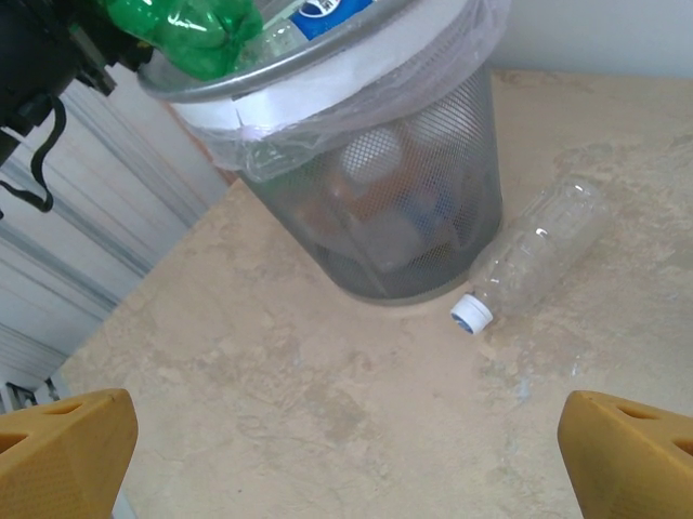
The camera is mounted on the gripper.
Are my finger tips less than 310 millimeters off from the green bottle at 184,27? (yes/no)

yes

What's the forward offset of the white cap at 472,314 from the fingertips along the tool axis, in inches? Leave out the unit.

9.0

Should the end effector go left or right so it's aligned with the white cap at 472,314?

right

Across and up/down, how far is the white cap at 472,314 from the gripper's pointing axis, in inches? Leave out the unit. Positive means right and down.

[4.1, 5.1]

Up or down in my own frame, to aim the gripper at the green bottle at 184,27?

up

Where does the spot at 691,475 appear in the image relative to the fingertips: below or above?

below

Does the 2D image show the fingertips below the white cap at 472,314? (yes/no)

yes

